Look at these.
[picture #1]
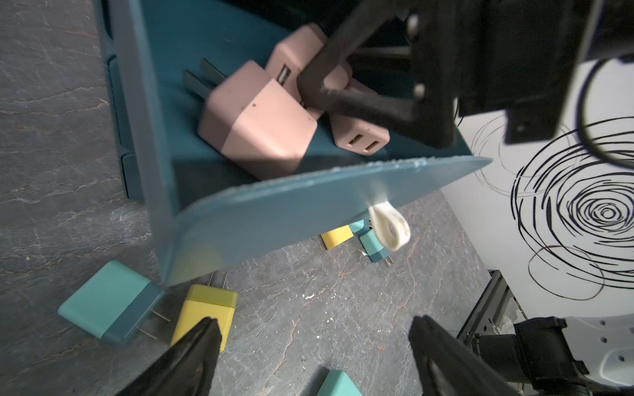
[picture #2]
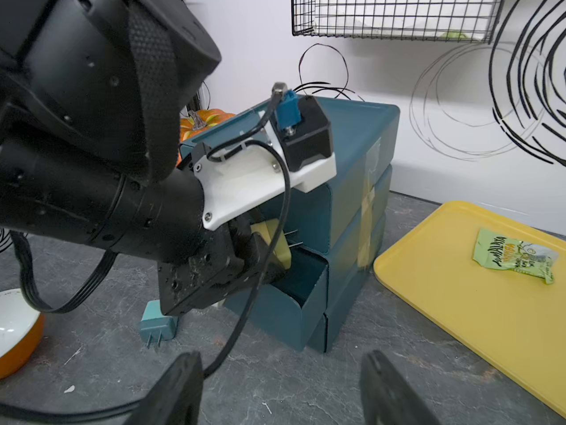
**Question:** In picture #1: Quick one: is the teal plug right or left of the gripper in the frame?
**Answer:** left

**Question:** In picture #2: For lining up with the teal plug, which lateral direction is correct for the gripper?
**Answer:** left

